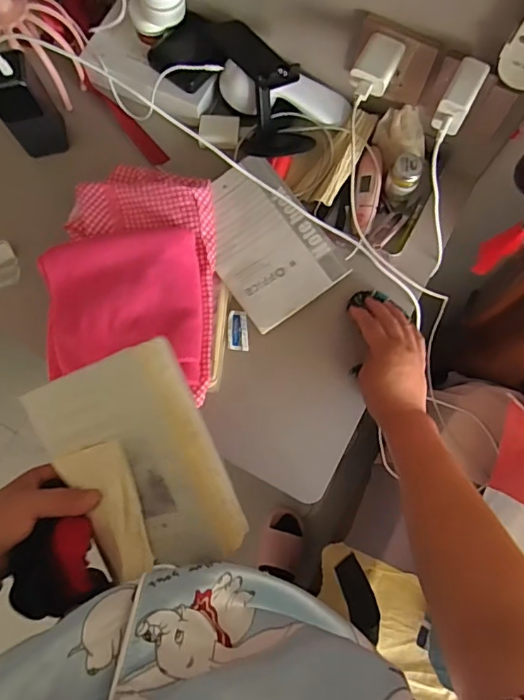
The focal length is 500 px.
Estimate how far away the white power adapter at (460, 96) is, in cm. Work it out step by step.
Opposite edges: (475, 58), (437, 130)
Real span: about 8.3 cm
Apparent span = sqrt((475 - 437)^2 + (130 - 58)^2) = 81 px
Distance = focal length * real span / apparent span = 500 * 8.3 / 81 = 51.2 cm
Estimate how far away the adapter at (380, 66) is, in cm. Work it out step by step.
Opposite edges: (393, 38), (359, 99)
Real span: about 7.4 cm
Apparent span = sqrt((393 - 359)^2 + (99 - 38)^2) = 70 px
Distance = focal length * real span / apparent span = 500 * 7.4 / 70 = 52.9 cm
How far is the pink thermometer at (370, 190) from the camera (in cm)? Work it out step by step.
Opposite edges: (372, 146), (364, 235)
Real span: about 11.2 cm
Apparent span = sqrt((372 - 364)^2 + (235 - 146)^2) = 89 px
Distance = focal length * real span / apparent span = 500 * 11.2 / 89 = 62.9 cm
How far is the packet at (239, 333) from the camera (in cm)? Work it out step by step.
Opposite edges: (238, 310), (238, 351)
Real span: about 5.0 cm
Apparent span = 351 - 310 = 41 px
Distance = focal length * real span / apparent span = 500 * 5.0 / 41 = 61.0 cm
